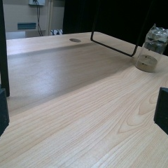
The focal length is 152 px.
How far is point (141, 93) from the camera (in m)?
0.37
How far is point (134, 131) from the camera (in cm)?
25.1
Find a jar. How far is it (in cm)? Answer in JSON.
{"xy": [155, 45], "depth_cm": 47.2}
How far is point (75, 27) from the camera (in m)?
1.59
